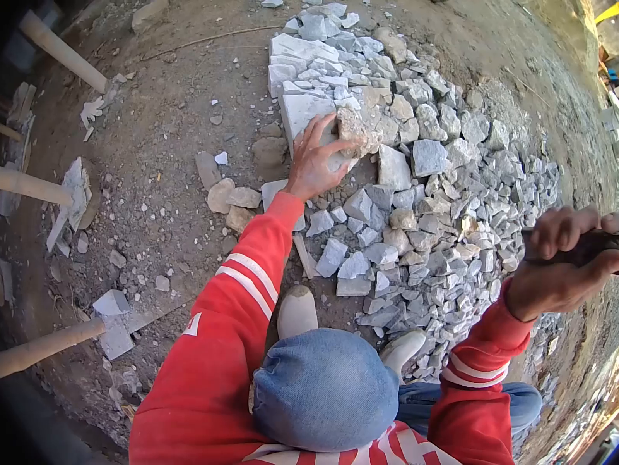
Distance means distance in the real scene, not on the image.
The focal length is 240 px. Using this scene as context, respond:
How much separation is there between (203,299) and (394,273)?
0.495m

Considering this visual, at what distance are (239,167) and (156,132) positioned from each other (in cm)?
35.2

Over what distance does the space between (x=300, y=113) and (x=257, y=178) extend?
0.217 meters

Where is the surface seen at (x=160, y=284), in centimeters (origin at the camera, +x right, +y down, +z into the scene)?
(-45.7, 16.1, 61.1)

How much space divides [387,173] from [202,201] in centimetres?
54.4

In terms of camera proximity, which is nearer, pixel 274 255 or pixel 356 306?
pixel 274 255

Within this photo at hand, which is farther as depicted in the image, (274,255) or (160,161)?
(160,161)

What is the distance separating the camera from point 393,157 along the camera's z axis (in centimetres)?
63.5

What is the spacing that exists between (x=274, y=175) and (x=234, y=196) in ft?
0.431

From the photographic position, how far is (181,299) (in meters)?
0.649

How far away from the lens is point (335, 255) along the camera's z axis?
2.031 ft

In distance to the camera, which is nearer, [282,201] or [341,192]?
[282,201]

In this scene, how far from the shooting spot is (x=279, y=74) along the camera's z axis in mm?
576

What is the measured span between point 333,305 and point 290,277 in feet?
0.475

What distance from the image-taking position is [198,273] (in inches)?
25.57

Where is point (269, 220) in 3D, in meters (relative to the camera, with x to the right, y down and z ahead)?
(-0.070, -0.020, 0.406)

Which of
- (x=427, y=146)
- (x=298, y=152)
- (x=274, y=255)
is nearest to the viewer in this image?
(x=274, y=255)

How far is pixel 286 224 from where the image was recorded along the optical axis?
41.7 centimetres

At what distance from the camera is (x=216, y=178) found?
0.614 m

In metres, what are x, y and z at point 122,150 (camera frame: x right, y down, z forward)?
(-0.694, -0.285, 0.633)

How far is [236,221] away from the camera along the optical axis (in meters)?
0.625

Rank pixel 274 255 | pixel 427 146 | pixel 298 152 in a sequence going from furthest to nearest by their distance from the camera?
pixel 427 146
pixel 298 152
pixel 274 255

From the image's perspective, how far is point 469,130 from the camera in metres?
0.629
